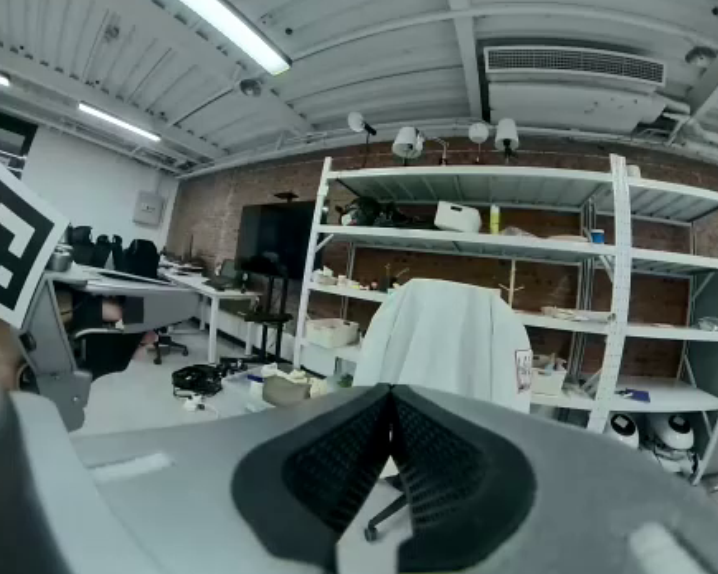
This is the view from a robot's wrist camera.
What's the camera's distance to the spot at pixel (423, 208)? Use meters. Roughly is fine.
2.02 m

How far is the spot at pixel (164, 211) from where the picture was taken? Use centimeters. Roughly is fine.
443 cm

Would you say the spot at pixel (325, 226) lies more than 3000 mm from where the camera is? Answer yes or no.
no

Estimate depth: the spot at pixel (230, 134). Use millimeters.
3048 mm

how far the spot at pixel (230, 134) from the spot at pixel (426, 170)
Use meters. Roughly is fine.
3.17 m

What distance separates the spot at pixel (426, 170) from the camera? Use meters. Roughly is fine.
1.39 m

